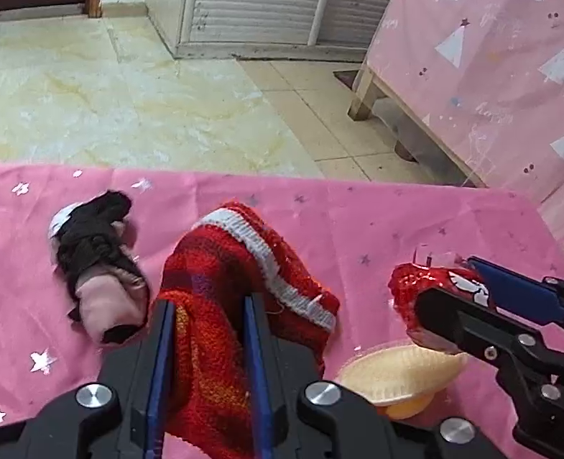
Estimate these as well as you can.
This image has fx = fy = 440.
A string stretched from point column 218, row 427 to the red knitted sock at column 225, row 288 would measure 3.7 cm.
Measured from the camera, the red knitted sock at column 225, row 288 is 11.6 cm away.
Of the packet at column 428, row 283 and point column 140, row 302, the one with the larger depth is point column 140, row 302.
Point column 31, row 296 and the packet at column 428, row 283 are 20.3 cm apart.
In the comparison between point column 399, row 34 and point column 218, row 427, the closer to the camera is point column 218, row 427.
Point column 399, row 34 and point column 140, row 302 sit about 170.2 cm from each other.
Of the two, point column 110, row 281 and point column 542, row 421, the farther is point column 110, row 281.
Relative to the camera, point column 31, row 296 sits at a depth of 21.5 cm.
